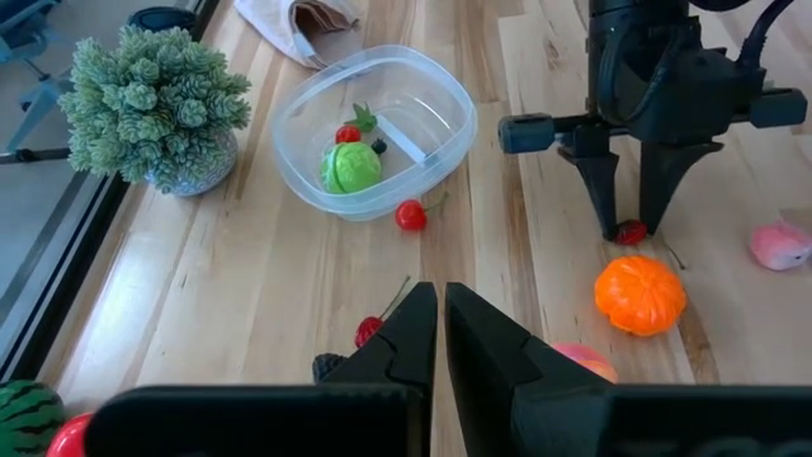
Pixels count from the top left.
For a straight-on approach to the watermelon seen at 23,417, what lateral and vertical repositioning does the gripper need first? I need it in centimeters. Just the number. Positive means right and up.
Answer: (-29.2, -17.2)
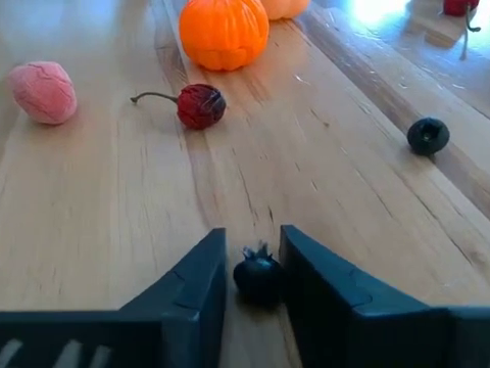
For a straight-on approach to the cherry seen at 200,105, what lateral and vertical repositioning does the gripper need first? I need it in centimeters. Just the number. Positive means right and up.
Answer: (-2.0, 3.6)
